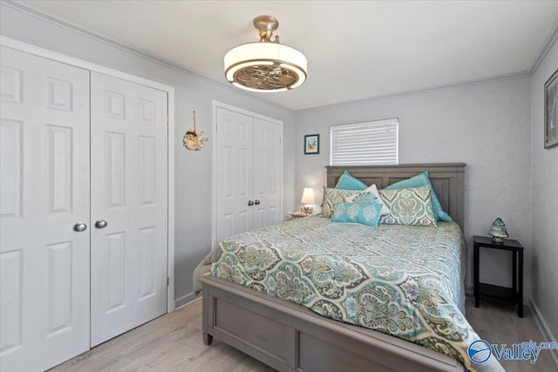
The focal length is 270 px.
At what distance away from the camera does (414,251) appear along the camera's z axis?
1742 millimetres

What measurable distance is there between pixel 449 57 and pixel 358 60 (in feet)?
2.65

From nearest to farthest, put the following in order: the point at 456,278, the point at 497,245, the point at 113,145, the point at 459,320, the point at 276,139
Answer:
the point at 459,320
the point at 456,278
the point at 113,145
the point at 497,245
the point at 276,139

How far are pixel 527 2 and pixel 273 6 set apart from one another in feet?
5.15

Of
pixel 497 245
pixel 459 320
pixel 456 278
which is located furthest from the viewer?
pixel 497 245

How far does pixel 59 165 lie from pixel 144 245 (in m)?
0.91

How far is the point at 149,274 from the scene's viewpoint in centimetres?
241

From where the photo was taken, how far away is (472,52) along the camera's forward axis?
232cm

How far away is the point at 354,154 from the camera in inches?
153

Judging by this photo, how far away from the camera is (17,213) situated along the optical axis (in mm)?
1691

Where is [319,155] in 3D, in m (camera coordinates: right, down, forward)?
(0.64, -0.48, 4.21)

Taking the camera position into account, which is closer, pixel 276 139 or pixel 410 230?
pixel 410 230

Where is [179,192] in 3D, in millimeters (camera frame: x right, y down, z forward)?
(-995, 70, 2656)

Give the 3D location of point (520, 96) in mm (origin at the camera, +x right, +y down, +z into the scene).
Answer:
(2552, -947, 2811)

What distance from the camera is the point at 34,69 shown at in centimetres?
174

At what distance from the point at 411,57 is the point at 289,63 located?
1.42m

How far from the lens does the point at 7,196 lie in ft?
5.43

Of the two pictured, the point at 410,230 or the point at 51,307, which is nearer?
the point at 51,307

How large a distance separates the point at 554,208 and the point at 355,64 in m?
1.98

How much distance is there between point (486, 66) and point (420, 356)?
9.13 ft

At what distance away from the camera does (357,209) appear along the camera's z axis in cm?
282

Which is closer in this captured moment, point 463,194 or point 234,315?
point 234,315

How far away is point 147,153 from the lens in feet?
7.79
